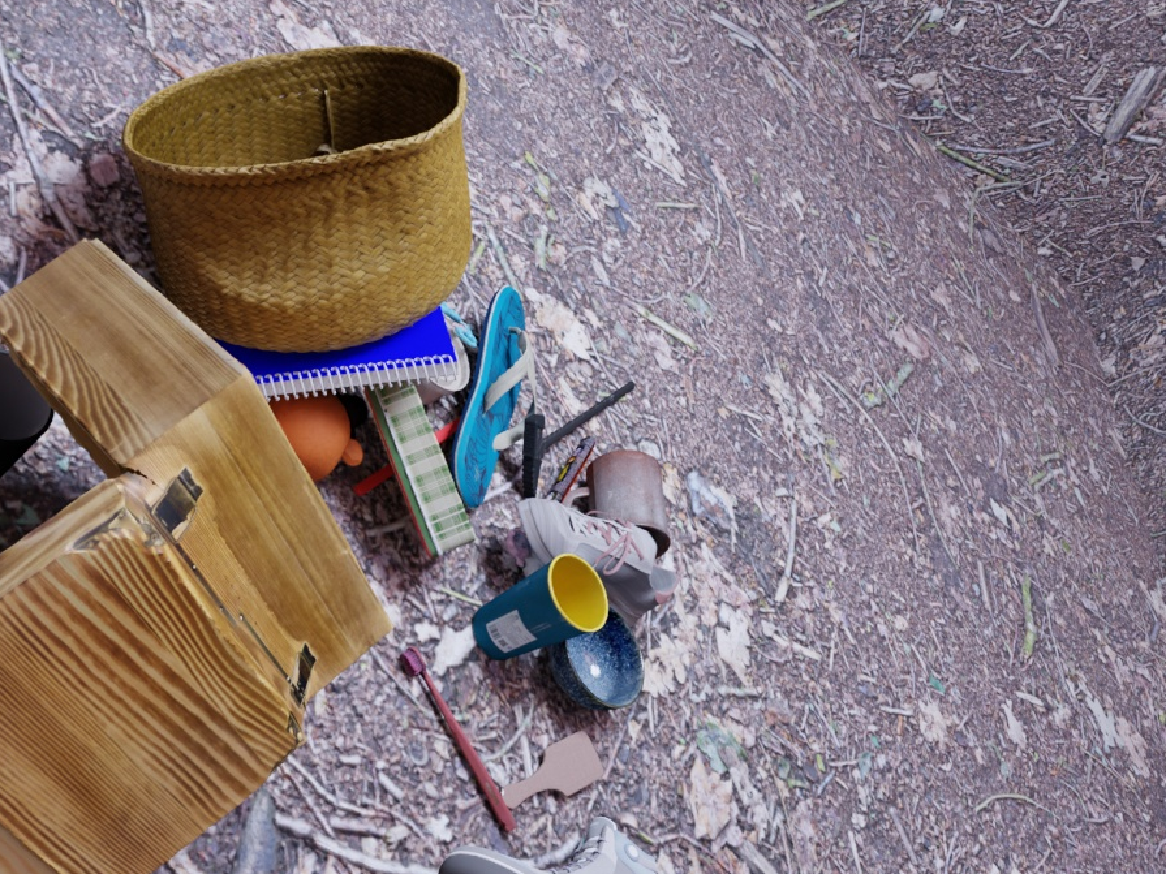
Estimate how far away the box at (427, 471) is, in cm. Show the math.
Opposite edges: (386, 387), (453, 550)
Physical size parallel to the image plane ~ 16.9 cm
Size in pixels = sqrt((453 - 386)**2 + (550 - 387)**2) = 176 px
Focal length ~ 1200 px
Depth = focal length * physical size / size in pixels = 1200 * 16.9 / 176 = 115.2 cm
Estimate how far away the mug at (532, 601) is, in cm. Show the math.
Opposite edges: (472, 627), (604, 586)
Physical size parallel to the image plane ~ 13.4 cm
Size in pixels = sqrt((604 - 472)**2 + (627 - 586)**2) = 138 px
Depth = focal length * physical size / size in pixels = 1200 * 13.4 / 138 = 116.5 cm
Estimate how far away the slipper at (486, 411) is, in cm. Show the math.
Opposite edges: (520, 293), (466, 507)
Physical size parallel to the image plane ~ 24.0 cm
Size in pixels = sqrt((520 - 466)**2 + (507 - 293)**2) = 221 px
Depth = focal length * physical size / size in pixels = 1200 * 24.0 / 221 = 130.3 cm
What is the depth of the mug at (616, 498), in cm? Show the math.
Opposite edges: (585, 476), (669, 525)
Physical size parallel to the image plane ~ 11.1 cm
Size in pixels = sqrt((669 - 585)**2 + (525 - 476)**2) = 97 px
Depth = focal length * physical size / size in pixels = 1200 * 11.1 / 97 = 137.3 cm
